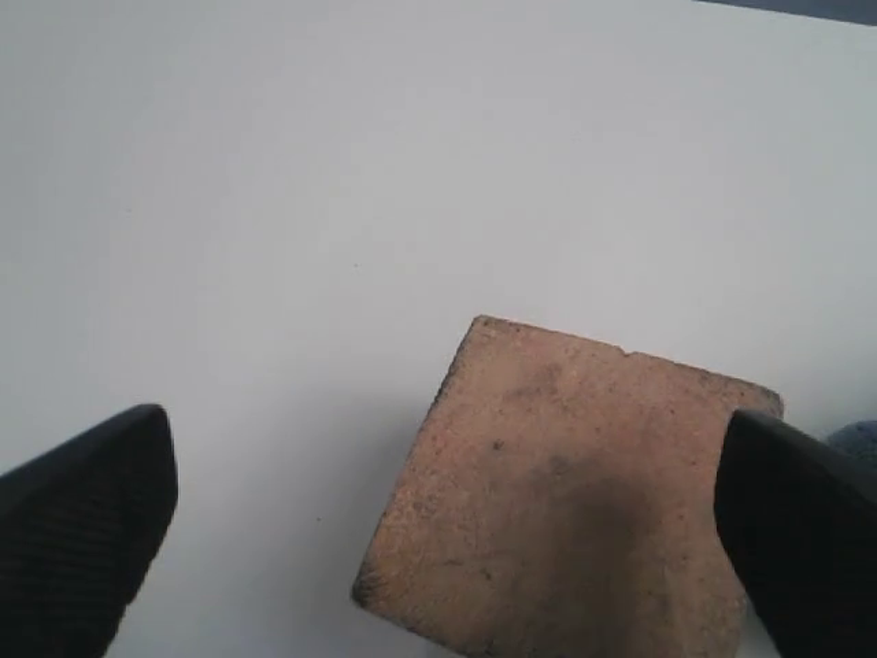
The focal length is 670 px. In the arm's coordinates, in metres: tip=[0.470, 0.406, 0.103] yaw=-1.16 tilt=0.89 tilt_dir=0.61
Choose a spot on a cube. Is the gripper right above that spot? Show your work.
Cube: pixel (561, 507)
Where the gripper would land: (472, 521)
Error right in the image ~ 0.018 m
Error up in the image ~ 0.002 m
Image right, in the arm's axes = (cos(yaw), sin(yaw)) = (cos(-1.16), sin(-1.16)) = (0.399, -0.917)
Image up, in the arm's axes = (-sin(yaw), cos(yaw)) = (0.917, 0.399)
Move = error right * image right + error up * image up = 0.018 * (0.399, -0.917) + 0.002 * (0.917, 0.399) = (0.009, -0.016) m
Goal = tip + move = (0.470, 0.406) + (0.009, -0.016) = (0.479, 0.390) m
Length of the move = sqrt(0.009**2 + (-0.016)**2) = 0.018 m
Lined up (within 0.02 m)? 0.018 < 0.02, so yes
